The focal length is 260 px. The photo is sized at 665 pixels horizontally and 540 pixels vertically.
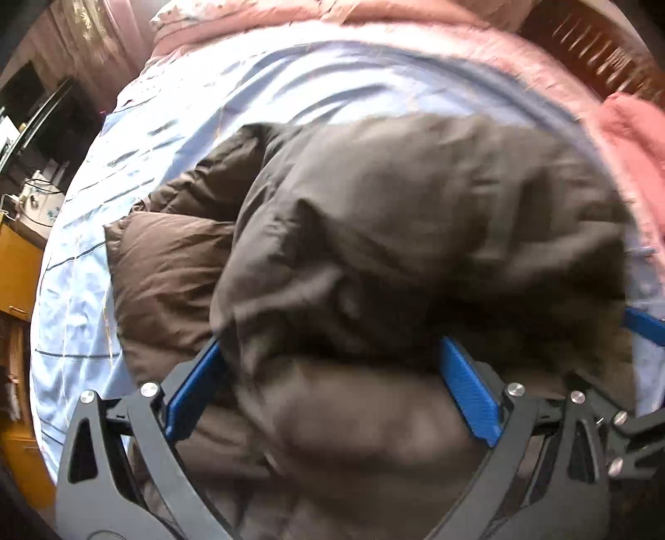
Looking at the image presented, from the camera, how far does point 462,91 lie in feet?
1.262

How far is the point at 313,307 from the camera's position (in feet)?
0.332

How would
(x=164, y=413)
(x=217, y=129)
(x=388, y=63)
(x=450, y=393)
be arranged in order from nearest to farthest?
(x=164, y=413) → (x=450, y=393) → (x=217, y=129) → (x=388, y=63)

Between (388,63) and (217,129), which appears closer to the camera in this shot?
(217,129)

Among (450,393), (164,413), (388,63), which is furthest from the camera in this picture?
(388,63)

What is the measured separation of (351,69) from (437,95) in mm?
178

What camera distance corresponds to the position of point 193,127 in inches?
13.25

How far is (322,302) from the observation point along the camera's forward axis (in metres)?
0.100

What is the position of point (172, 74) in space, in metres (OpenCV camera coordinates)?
(-0.469, -0.562, 0.480)

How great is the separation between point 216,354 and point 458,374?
0.362ft

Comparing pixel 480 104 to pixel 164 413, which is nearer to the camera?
pixel 164 413

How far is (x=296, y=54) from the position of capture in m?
0.428

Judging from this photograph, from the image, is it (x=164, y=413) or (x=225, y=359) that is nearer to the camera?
(x=164, y=413)

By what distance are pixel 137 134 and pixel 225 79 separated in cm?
21.9

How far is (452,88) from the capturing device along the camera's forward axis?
38.7cm

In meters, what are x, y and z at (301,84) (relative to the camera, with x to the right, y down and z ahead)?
(-0.054, -0.324, 0.372)

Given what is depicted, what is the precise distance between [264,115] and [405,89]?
257 mm

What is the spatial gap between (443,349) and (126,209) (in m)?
0.417

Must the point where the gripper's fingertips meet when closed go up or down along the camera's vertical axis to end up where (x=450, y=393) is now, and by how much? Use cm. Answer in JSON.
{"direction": "down", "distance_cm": 2.5}

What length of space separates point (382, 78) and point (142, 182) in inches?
18.11

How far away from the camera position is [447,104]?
360 millimetres

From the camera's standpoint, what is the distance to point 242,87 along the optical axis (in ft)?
1.212

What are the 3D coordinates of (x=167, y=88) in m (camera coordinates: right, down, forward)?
(-0.427, -0.462, 0.438)

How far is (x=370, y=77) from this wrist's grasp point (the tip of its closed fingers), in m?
0.473

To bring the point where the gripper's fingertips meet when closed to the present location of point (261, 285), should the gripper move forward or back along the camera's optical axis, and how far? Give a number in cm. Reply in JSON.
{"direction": "back", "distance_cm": 2.3}

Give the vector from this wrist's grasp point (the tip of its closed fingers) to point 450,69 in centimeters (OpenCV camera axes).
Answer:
(27.0, -48.1, 27.6)

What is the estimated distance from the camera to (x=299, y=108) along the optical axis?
0.342 meters
